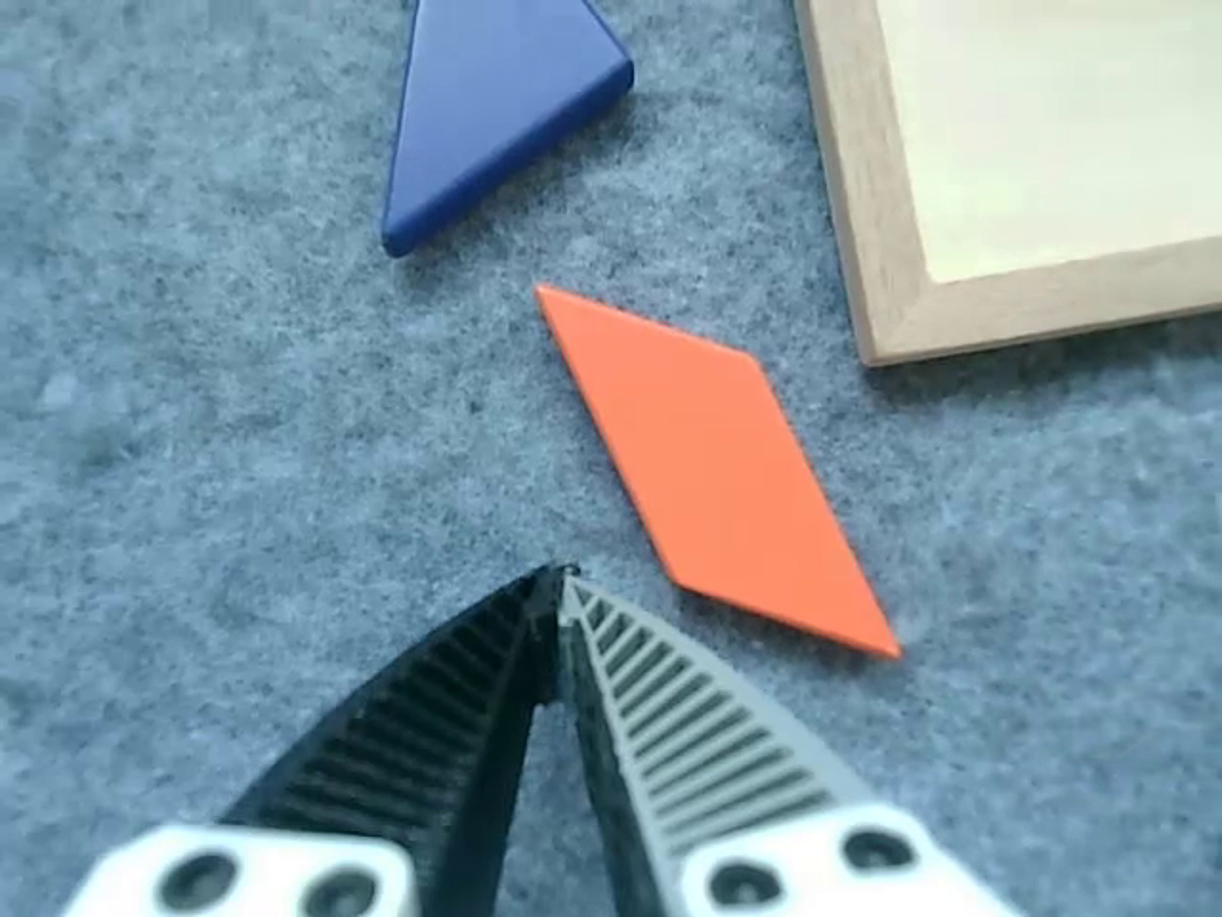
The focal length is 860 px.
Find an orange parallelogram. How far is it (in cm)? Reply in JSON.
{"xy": [718, 478], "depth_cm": 12.2}
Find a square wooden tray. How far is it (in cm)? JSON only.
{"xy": [1024, 148], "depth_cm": 12.9}
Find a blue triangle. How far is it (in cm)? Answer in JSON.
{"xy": [506, 75], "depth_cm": 12.7}
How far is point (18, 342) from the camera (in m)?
0.14
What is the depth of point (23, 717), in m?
0.14
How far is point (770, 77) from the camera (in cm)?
13.4
